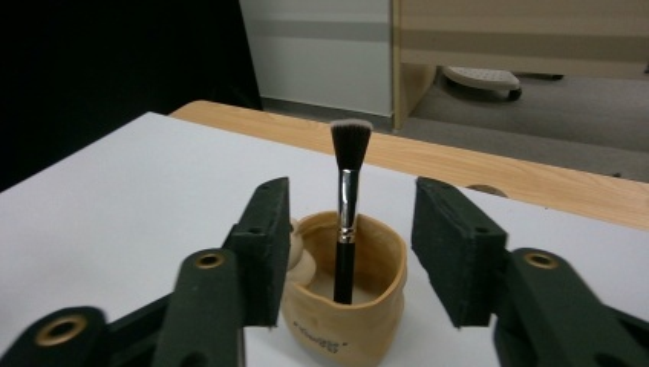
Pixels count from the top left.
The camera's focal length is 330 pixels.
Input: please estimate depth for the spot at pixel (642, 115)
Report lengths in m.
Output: 1.413 m
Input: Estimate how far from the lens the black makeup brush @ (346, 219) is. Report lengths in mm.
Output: 199 mm
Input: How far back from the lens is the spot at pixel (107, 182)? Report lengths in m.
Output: 0.426 m
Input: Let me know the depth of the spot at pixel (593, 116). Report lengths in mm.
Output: 1451 mm
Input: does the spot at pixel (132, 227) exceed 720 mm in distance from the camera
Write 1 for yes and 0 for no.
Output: 0
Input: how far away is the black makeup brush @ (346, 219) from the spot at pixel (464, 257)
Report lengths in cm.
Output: 12.7 cm
